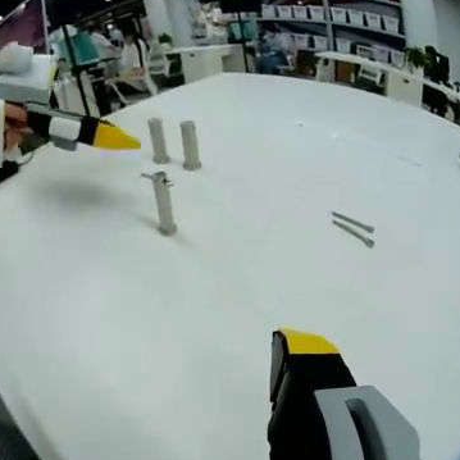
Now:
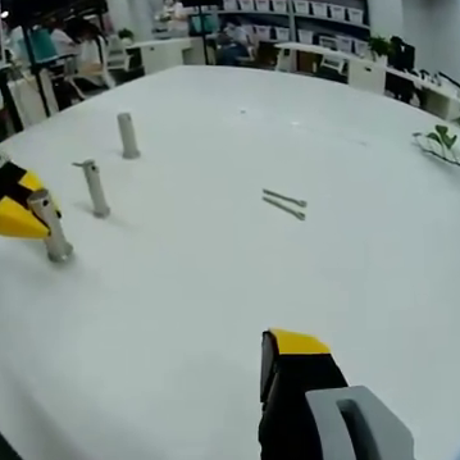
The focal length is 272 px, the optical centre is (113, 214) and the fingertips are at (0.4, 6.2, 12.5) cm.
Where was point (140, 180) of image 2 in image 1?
[203, 193]
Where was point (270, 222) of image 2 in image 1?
[343, 249]
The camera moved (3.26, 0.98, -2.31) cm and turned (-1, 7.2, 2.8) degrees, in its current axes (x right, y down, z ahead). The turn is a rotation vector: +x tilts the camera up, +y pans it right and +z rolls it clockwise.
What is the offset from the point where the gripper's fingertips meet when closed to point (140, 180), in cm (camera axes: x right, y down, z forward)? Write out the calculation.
In image 1: (203, 193)
Lens distortion: too large to triangulate
Estimated depth ≈ 33.8 cm
Right of the camera = (x − centre x) × depth / focal length = (140 − 113) × 33.8 / 272 = 3.4 cm
Down from the camera = (y − centre y) × depth / focal length = (180 − 214) × 33.8 / 272 = -4.2 cm
From the fingertips = (right, down, depth) − fingertips = (3.4, -4.2, 33.8) − (0.4, 6.2, 12.5) = (3.0, -10.4, 21.3) cm
Would closing now pinch that exact spot? no
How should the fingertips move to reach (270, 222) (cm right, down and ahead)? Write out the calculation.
In image 1: (343, 249)
Lens distortion: too large to triangulate
Estimated depth ≈ 23.0 cm
Right of the camera ≈ 15.1 cm
Down from the camera ≈ 0.8 cm
From the fingertips = (right, down, depth) − fingertips = (15.1, 0.8, 23.0) − (0.4, 6.2, 12.5) = (14.7, -5.4, 10.5) cm
Would closing now pinch that exact spot? no
